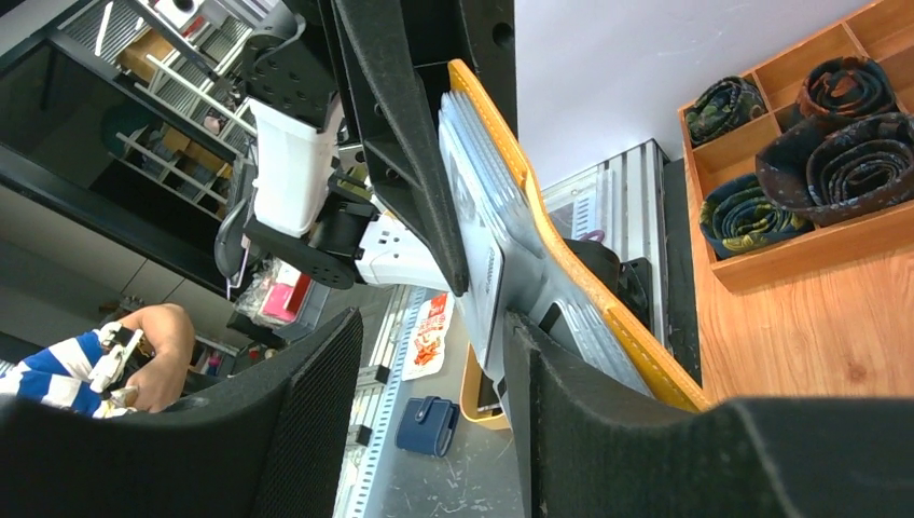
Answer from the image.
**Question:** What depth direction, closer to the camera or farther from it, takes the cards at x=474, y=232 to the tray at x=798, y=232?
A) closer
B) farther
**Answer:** B

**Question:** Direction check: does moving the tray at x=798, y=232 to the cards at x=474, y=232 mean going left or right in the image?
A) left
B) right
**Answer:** A

